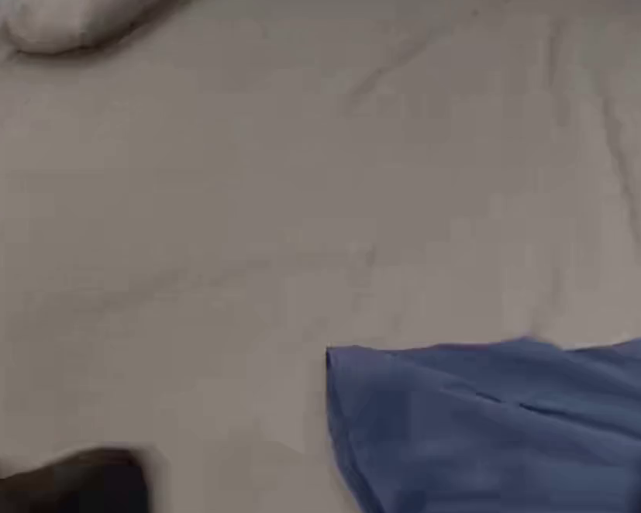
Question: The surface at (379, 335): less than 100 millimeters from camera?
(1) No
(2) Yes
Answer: 1

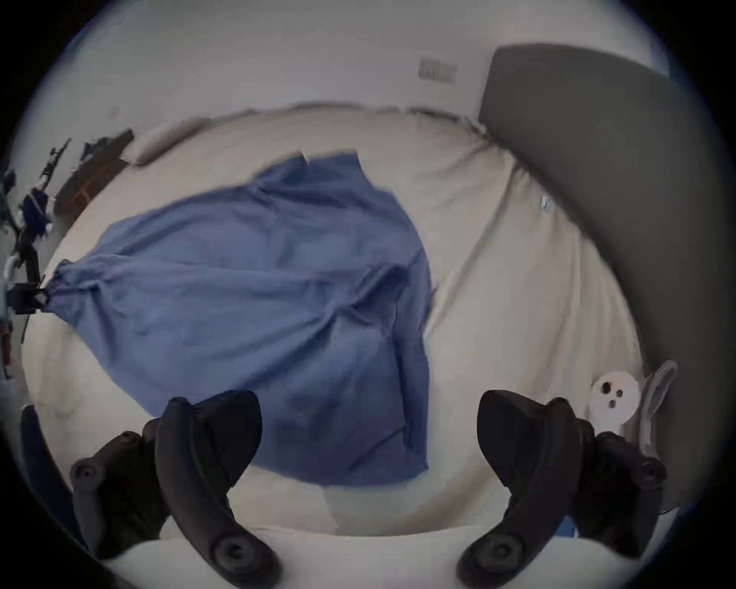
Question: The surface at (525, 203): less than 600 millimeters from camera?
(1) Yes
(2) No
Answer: 1

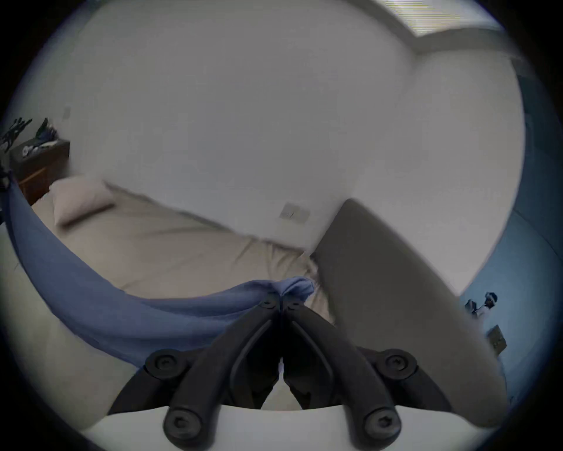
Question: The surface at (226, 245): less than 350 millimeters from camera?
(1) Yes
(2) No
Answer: 2

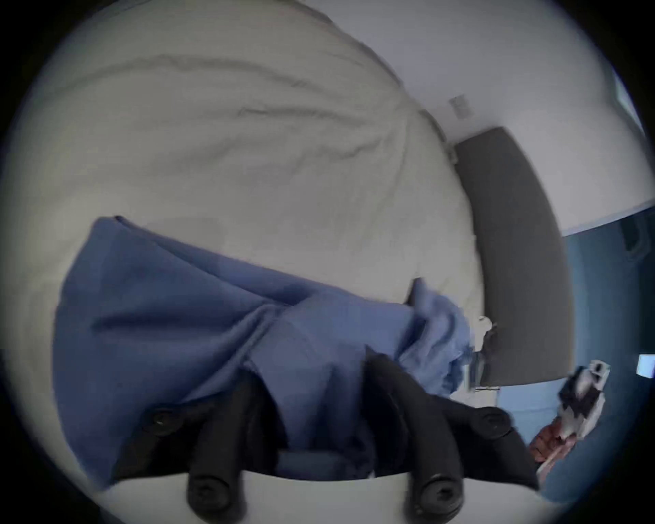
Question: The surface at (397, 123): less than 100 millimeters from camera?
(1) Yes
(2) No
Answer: 2

